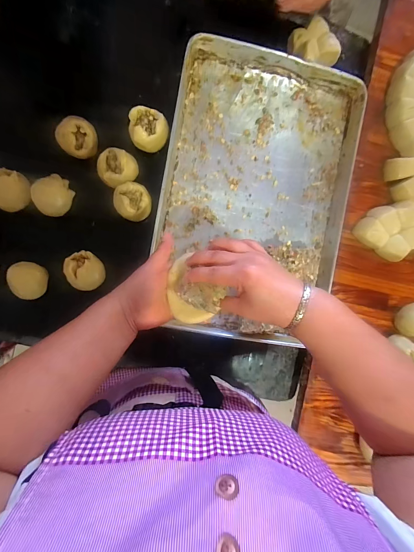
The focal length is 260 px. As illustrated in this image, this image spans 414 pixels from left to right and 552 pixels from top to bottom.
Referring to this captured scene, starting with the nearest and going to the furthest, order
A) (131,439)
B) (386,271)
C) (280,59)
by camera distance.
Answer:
(131,439), (280,59), (386,271)

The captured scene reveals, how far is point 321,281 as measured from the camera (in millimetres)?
616

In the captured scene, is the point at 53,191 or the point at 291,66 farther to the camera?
the point at 291,66

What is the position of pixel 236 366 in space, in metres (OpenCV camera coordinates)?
(0.070, 0.218, 0.633)

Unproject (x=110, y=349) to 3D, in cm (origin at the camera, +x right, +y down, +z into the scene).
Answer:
(-11.9, 9.1, 32.6)

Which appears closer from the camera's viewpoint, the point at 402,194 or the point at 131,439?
the point at 131,439

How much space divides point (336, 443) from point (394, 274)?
417 mm

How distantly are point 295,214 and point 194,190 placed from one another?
0.245 metres

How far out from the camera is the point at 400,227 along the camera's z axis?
0.585 metres

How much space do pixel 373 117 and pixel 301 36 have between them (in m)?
0.240

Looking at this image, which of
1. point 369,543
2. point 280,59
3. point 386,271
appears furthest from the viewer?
point 386,271

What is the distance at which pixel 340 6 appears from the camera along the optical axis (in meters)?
0.633

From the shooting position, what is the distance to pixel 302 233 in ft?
2.060

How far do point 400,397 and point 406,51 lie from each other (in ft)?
2.643

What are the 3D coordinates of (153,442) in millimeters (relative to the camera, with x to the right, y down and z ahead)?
(-48, 151, 239)

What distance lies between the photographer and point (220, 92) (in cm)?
58.4

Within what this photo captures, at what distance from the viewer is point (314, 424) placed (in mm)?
605

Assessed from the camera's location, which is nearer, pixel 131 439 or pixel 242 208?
pixel 131 439

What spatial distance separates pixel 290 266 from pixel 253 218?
0.474ft

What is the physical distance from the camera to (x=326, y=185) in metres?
0.626

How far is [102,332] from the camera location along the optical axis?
0.319 meters

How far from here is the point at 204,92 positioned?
57.9cm

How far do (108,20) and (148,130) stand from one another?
0.353m
